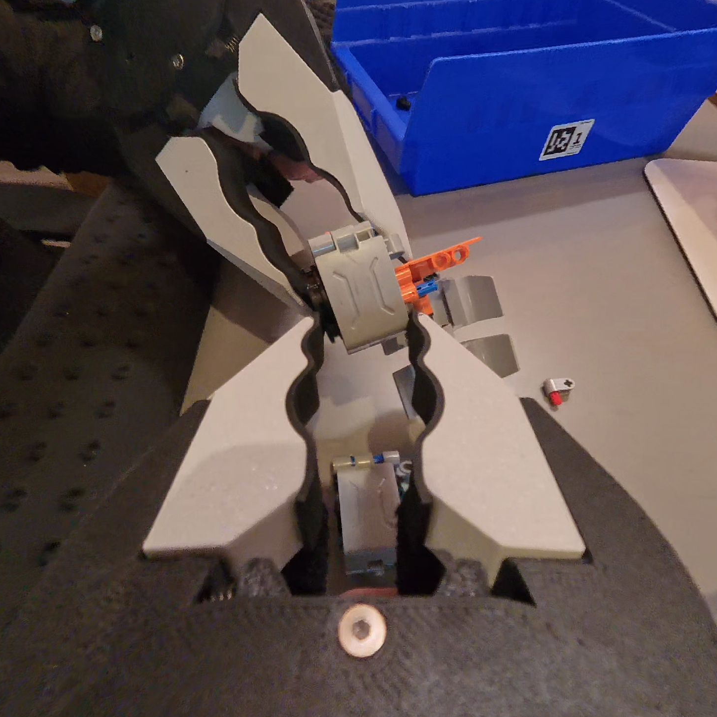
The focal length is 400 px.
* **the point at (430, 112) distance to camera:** 27.2 cm
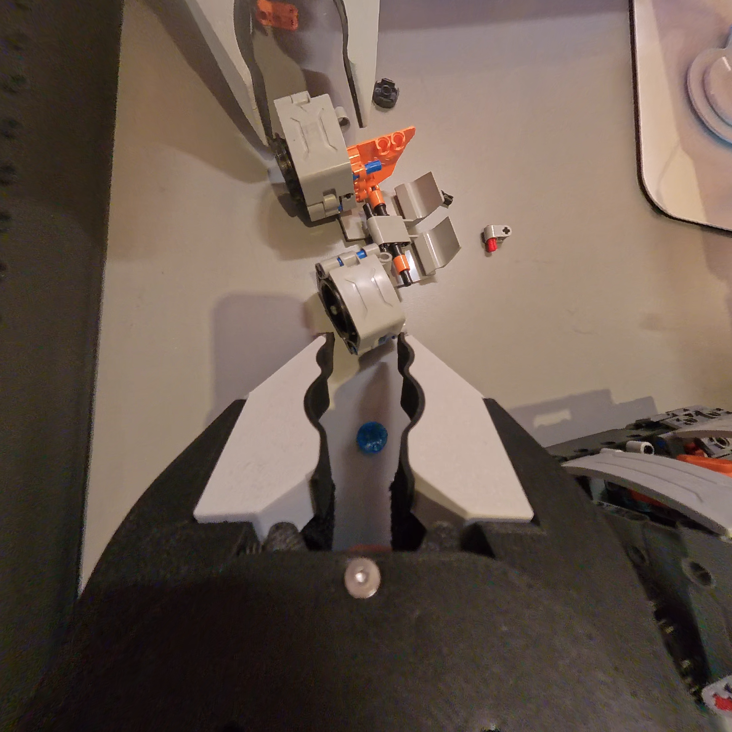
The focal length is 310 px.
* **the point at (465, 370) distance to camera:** 17.8 cm
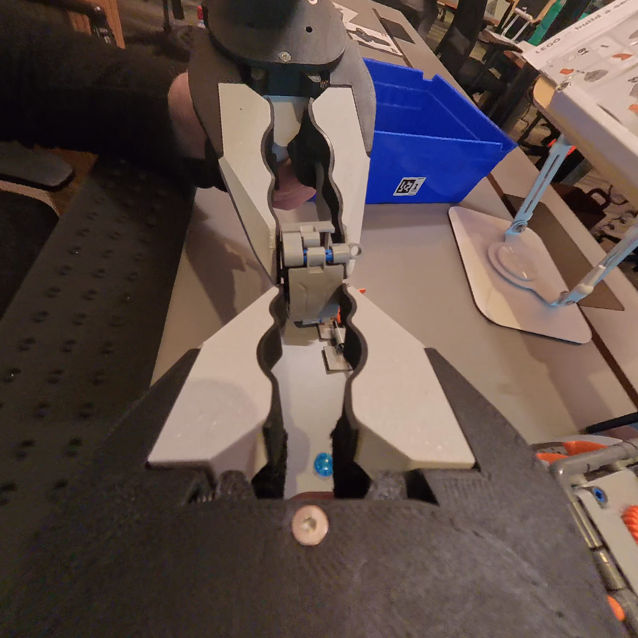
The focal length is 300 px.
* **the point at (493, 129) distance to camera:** 43.8 cm
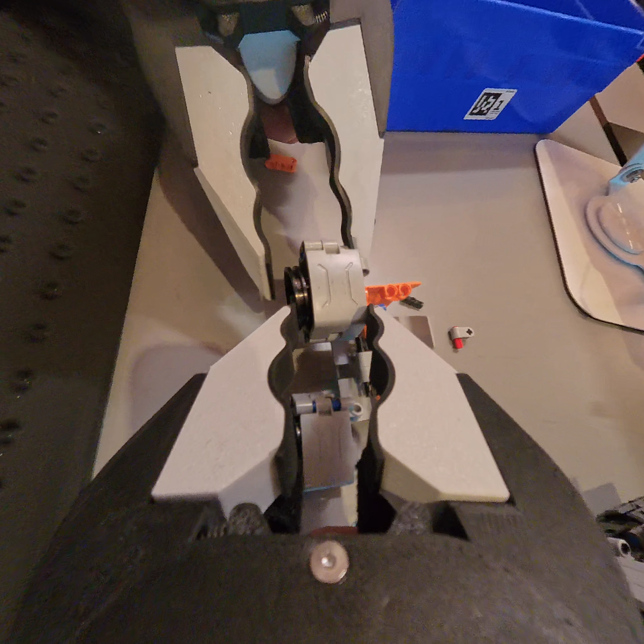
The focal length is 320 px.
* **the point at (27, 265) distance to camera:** 16.0 cm
